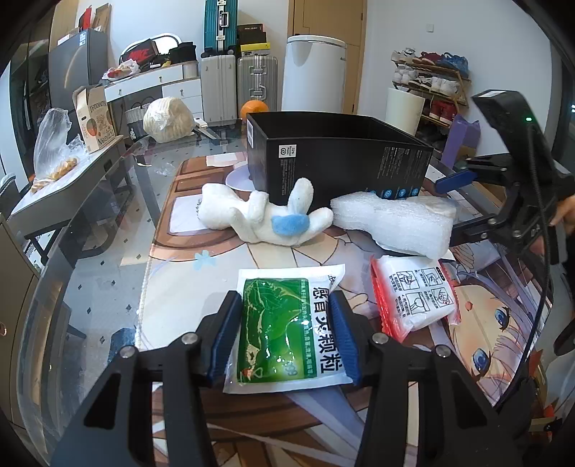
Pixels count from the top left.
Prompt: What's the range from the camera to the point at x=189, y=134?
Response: I'd estimate 41.0cm.

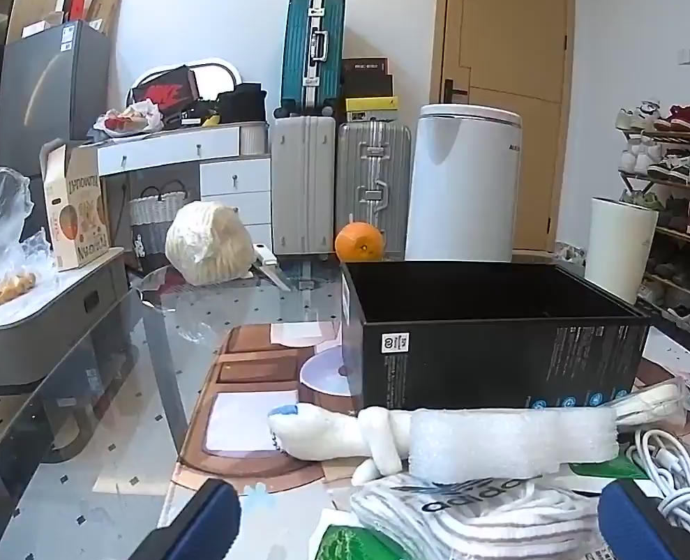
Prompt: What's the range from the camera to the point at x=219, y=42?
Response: I'd estimate 212.2cm.

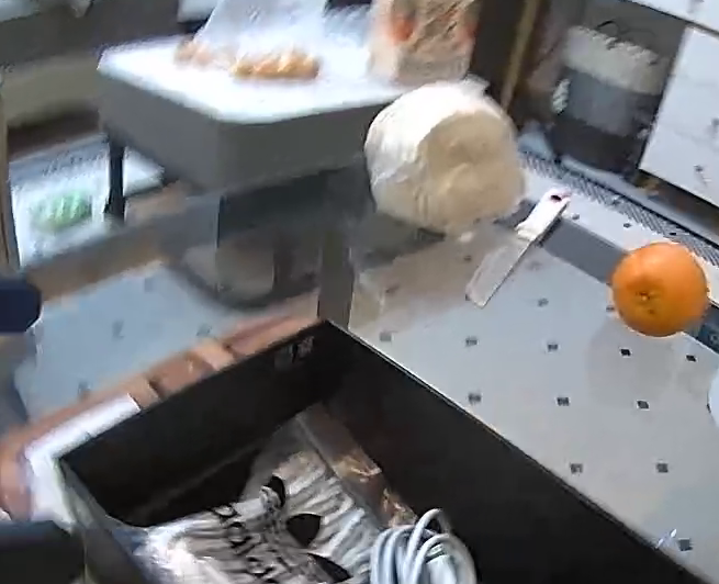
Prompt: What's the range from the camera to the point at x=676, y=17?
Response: I'd estimate 168.2cm.

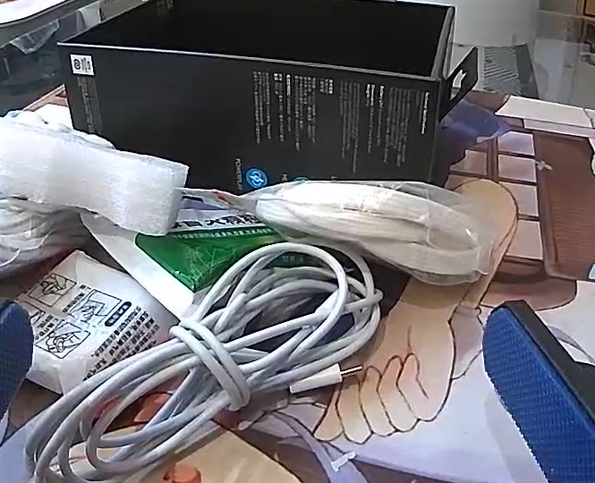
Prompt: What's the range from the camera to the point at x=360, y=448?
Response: I'd estimate 15.8cm.

